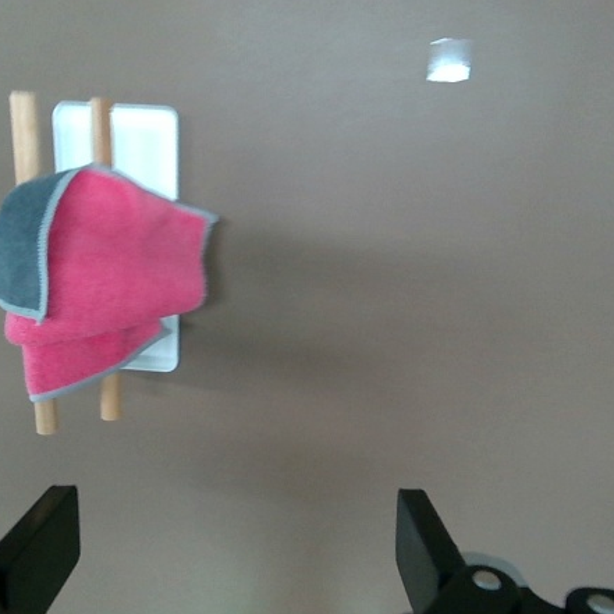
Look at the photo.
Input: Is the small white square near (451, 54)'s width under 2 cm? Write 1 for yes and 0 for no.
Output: 0
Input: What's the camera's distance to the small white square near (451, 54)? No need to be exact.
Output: Approx. 43 cm
